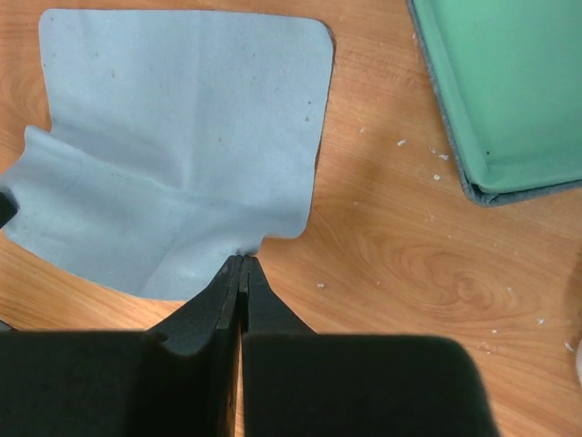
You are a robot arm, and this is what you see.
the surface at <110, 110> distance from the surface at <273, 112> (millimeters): 80
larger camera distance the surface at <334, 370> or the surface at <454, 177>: surface at <454, 177>
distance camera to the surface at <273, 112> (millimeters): 155
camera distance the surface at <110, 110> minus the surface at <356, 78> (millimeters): 33
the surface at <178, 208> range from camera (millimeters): 178
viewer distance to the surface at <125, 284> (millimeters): 179
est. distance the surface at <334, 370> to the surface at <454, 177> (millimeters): 129
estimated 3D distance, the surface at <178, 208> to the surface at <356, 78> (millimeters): 95
